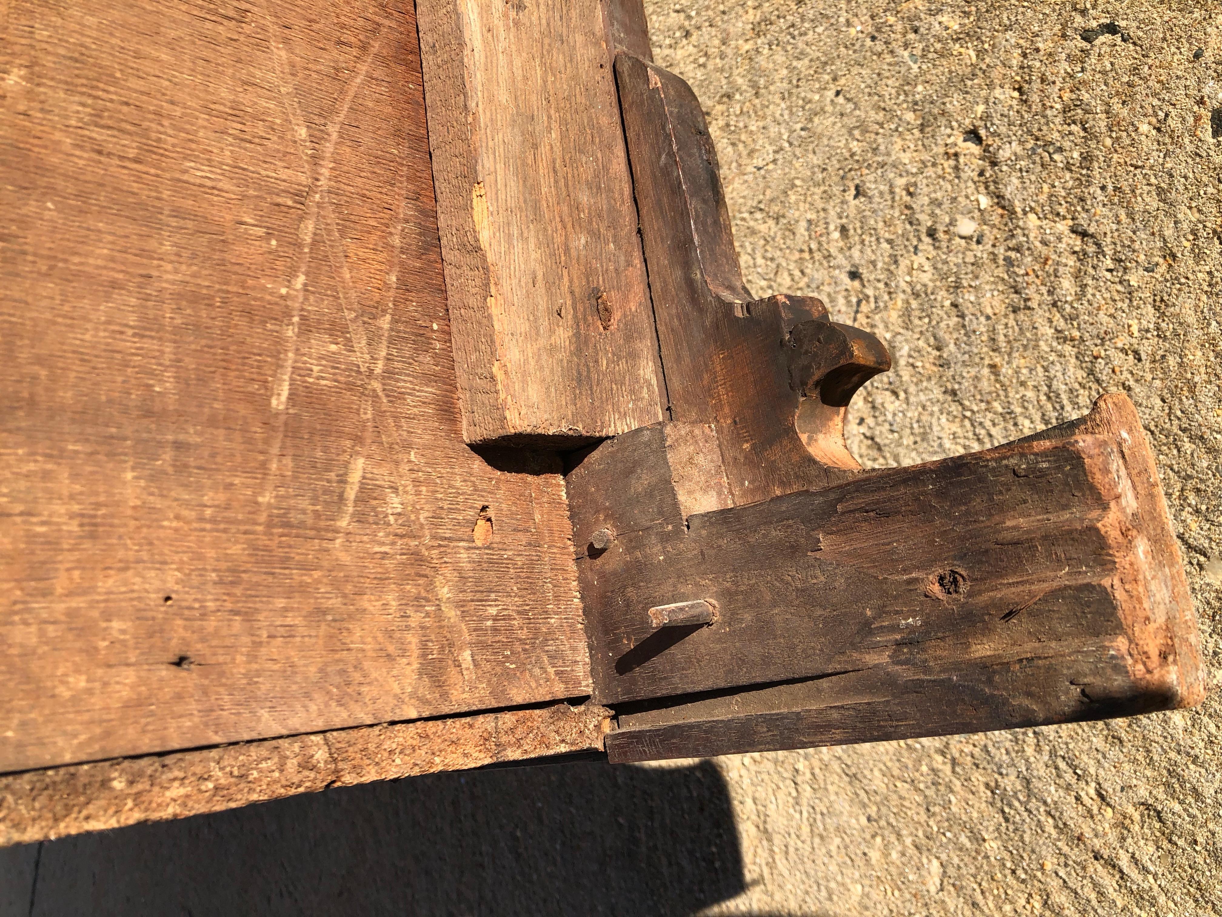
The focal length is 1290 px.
| the carved wooden foot depth | 33.5 centimetres |
